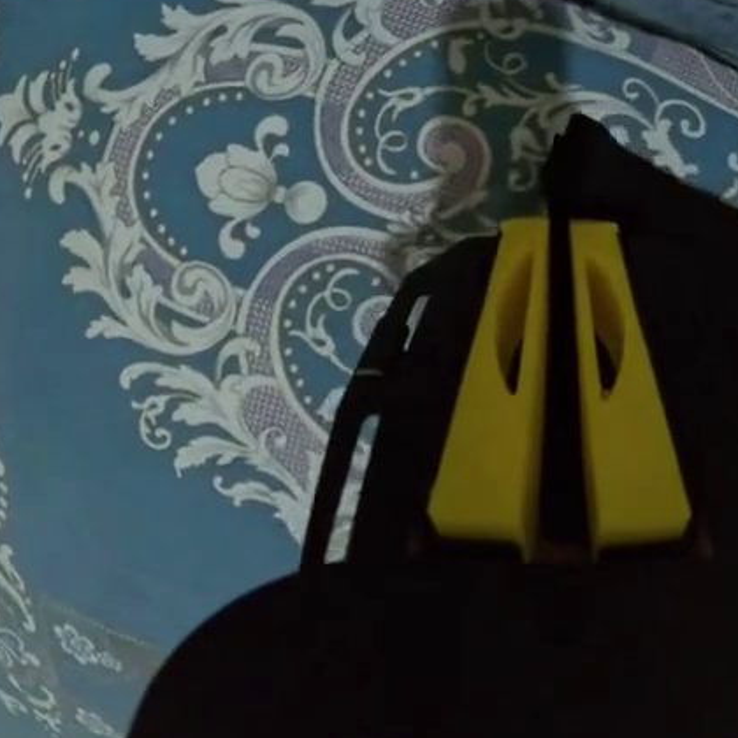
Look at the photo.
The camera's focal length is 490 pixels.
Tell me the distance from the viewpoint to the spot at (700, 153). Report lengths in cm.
22.7 centimeters
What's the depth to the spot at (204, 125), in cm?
25.9 centimeters
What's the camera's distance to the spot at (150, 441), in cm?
31.5 centimeters
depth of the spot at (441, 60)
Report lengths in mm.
235 millimeters
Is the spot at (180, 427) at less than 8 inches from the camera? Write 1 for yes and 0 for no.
0
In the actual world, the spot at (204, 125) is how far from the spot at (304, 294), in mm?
111 millimeters
